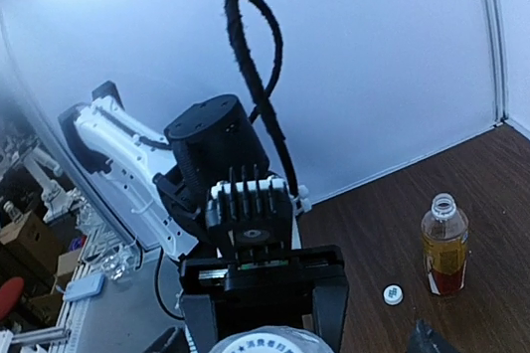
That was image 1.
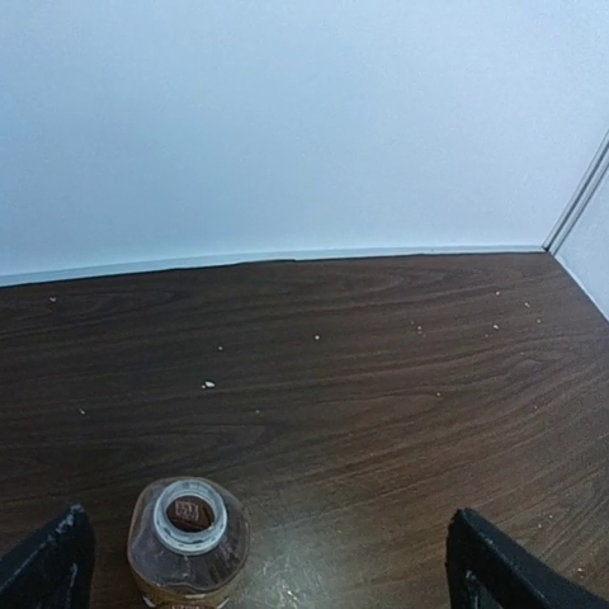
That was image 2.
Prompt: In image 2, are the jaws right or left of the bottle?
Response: right

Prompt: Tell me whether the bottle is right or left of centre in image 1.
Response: right

